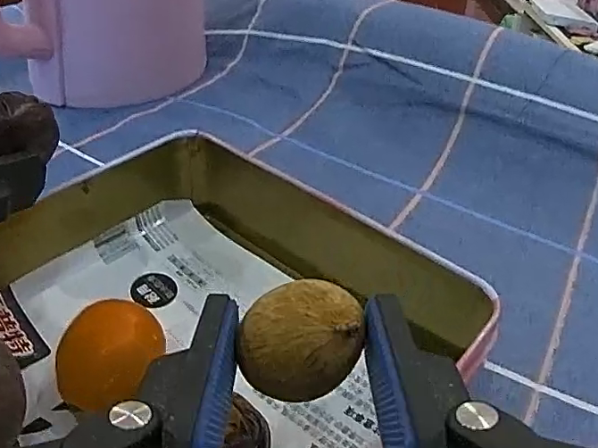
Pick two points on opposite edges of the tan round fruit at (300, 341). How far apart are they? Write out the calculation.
Real span ≈ 2.8 cm
Endpoints: (283, 402), (318, 278)
Span in pixels = sqrt((318 - 283)^2 + (402 - 278)^2) = 129 px
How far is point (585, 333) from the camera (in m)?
0.202
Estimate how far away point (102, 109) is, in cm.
35.0
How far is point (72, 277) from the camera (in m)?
0.207
